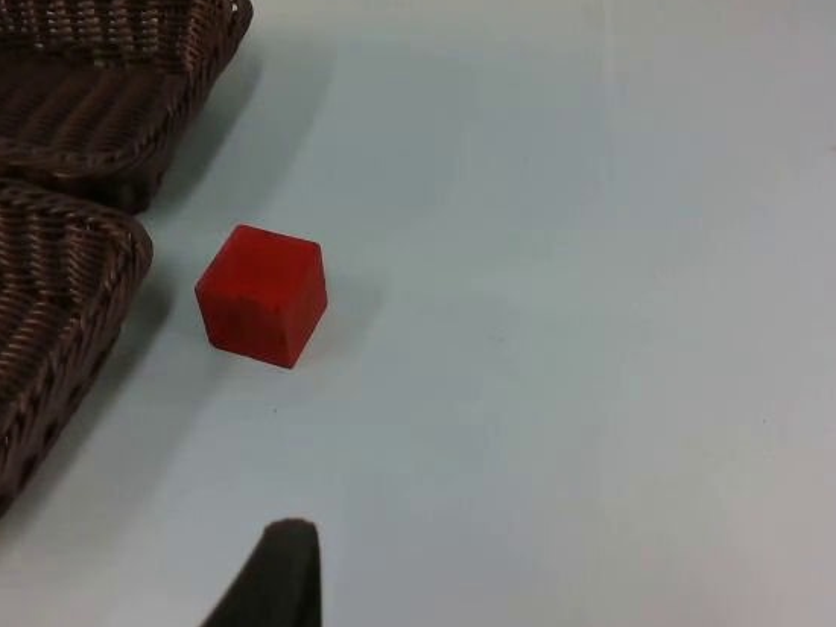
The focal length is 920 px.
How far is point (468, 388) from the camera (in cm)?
47.4
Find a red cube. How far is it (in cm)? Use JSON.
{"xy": [262, 299], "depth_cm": 45.5}
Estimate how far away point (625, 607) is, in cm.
39.7
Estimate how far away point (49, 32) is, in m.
0.649
